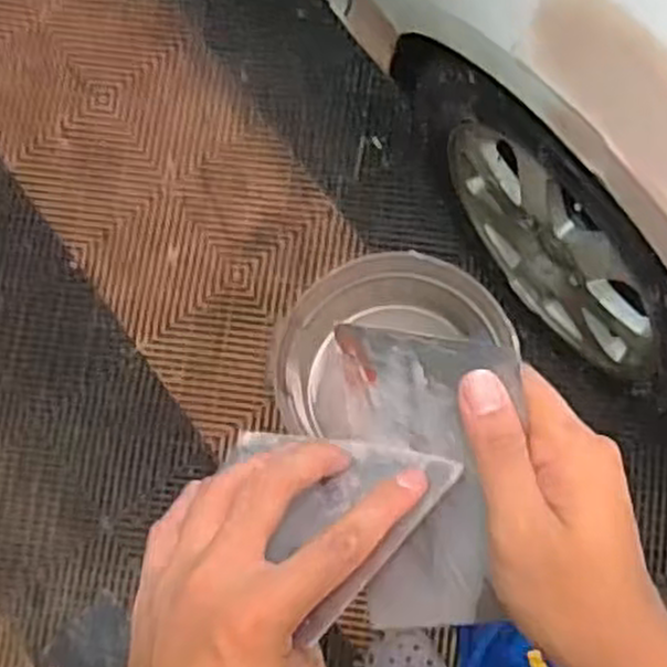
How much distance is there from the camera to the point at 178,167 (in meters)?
1.525

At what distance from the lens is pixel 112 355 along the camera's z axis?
147.9 cm

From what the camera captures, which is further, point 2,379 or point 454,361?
point 2,379

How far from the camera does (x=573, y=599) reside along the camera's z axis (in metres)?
0.322

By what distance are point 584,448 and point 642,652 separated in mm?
78

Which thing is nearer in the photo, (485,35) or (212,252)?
(485,35)

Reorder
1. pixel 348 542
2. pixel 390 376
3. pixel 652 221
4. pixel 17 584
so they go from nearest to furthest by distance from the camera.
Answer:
pixel 348 542 < pixel 390 376 < pixel 652 221 < pixel 17 584

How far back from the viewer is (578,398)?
53.92 inches

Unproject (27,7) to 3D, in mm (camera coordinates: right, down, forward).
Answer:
(-544, -581, 1588)

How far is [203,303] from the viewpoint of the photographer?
4.802ft

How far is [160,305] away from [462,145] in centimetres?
59.0

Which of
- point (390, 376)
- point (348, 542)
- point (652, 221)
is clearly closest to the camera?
point (348, 542)

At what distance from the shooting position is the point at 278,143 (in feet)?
4.968

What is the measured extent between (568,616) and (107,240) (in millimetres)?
1301

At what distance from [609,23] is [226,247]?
88.7cm

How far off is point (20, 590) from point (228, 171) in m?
0.768

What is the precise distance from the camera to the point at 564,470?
1.086ft

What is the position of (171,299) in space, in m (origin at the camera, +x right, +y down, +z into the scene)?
(-0.269, -0.056, 1.478)

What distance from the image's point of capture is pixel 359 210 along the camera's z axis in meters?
1.495

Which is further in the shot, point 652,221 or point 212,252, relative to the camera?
point 212,252

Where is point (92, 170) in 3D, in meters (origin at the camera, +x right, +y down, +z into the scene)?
(-0.416, -0.281, 1.534)

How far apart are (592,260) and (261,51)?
2.394ft

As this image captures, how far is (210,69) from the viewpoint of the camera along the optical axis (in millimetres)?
1544
